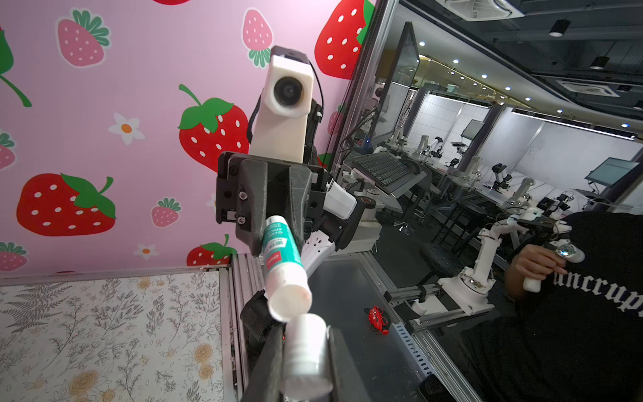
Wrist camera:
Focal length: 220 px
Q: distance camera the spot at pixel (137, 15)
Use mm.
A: Close to 412 mm.
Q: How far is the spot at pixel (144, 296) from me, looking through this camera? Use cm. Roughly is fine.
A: I'd estimate 57 cm.
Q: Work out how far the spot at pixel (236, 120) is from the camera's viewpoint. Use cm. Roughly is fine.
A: Roughly 56 cm.
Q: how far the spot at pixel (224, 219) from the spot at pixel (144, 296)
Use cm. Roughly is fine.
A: Just about 53 cm.
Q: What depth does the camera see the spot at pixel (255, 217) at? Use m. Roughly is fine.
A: 0.15 m, roughly.
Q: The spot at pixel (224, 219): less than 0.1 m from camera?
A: Nope.
